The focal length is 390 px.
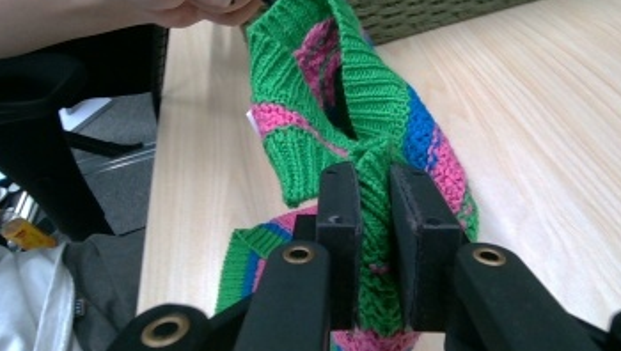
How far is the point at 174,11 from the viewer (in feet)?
0.84

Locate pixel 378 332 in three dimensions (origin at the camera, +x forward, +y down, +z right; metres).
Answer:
(0.093, 0.038, 0.017)

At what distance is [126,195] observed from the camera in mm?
1249

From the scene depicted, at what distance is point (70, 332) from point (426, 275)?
358mm

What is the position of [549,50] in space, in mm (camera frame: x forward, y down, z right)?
(321, -109, 209)

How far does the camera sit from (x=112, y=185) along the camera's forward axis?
1.30 metres

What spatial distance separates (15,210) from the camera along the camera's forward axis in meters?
1.21

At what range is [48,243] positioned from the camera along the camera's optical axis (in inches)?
43.92

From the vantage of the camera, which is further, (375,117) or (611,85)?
(611,85)

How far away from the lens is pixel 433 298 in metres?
0.07

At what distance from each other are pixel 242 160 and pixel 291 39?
0.596ft

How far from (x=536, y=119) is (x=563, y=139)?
0.082 feet

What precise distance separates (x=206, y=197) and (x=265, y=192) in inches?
1.87

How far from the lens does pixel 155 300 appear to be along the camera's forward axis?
25.6 cm

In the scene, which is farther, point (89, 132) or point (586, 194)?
point (89, 132)

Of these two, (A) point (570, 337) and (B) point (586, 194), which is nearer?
(A) point (570, 337)

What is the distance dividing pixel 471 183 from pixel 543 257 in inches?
2.53

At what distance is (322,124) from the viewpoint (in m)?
0.14

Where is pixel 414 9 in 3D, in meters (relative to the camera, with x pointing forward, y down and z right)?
(0.362, -0.160, 0.100)

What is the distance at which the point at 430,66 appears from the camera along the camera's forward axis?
1.126ft

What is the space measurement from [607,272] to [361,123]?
0.17 meters

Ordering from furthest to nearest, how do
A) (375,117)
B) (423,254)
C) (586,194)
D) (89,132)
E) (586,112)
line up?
(89,132)
(586,112)
(586,194)
(375,117)
(423,254)

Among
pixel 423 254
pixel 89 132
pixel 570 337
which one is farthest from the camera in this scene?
pixel 89 132
